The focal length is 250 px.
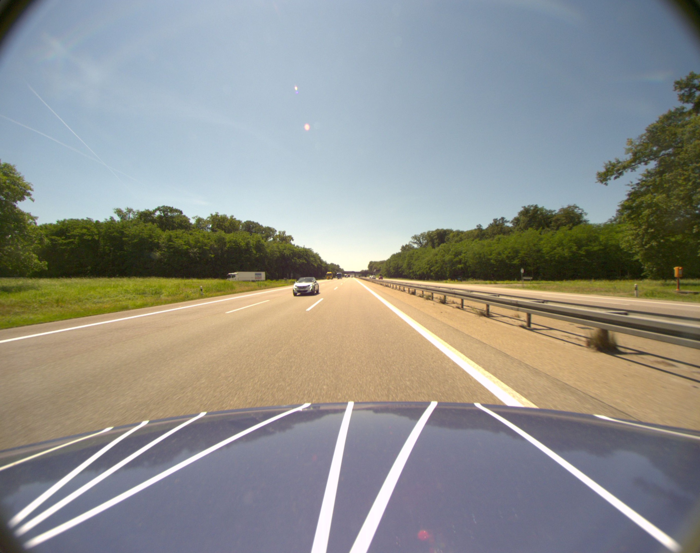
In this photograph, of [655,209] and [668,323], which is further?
[655,209]

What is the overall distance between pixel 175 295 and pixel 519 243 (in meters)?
80.6

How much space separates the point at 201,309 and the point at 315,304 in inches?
259

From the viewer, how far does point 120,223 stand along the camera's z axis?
6382 cm

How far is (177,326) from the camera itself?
30.1 feet

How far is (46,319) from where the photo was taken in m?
10.6

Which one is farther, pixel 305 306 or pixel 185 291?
pixel 185 291

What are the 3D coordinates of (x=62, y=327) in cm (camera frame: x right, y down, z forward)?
(-1131, 189, 962)

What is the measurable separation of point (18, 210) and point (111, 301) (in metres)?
12.3

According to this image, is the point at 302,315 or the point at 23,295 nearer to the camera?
the point at 302,315

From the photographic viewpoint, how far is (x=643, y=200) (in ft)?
86.1

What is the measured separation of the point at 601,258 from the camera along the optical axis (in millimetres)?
58652

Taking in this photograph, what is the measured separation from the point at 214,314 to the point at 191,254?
66188mm

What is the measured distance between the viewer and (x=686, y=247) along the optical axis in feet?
81.6

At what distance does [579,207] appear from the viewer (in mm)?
78595

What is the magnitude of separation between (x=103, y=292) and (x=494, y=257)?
80.8m

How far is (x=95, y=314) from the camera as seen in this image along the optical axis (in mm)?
12233

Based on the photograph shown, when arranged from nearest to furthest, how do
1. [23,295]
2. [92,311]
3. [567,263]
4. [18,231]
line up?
[92,311]
[23,295]
[18,231]
[567,263]

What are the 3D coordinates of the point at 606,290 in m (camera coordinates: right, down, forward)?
(26.83, 1.14, 25.89)

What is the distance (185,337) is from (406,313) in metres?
7.84

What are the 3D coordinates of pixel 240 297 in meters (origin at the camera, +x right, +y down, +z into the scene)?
(-10.04, 1.61, 22.23)

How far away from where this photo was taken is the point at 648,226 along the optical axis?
89.4 ft

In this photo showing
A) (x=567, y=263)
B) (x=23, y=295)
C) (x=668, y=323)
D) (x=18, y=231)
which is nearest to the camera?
(x=668, y=323)
